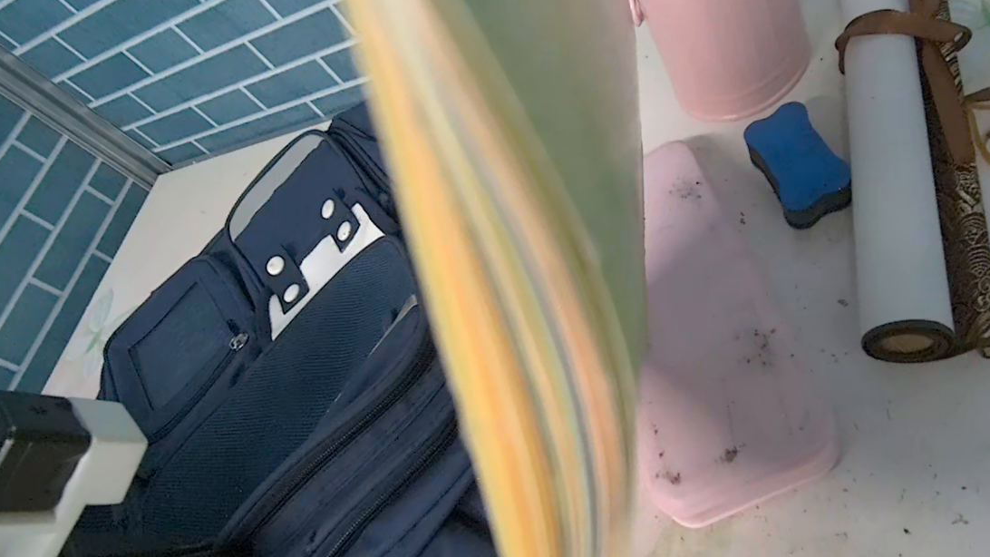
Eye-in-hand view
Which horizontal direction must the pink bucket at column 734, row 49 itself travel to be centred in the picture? Left.
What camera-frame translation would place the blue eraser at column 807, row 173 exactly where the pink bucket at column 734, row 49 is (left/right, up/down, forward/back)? 3.3 cm left; 7.4 cm up; 2.7 cm forward.
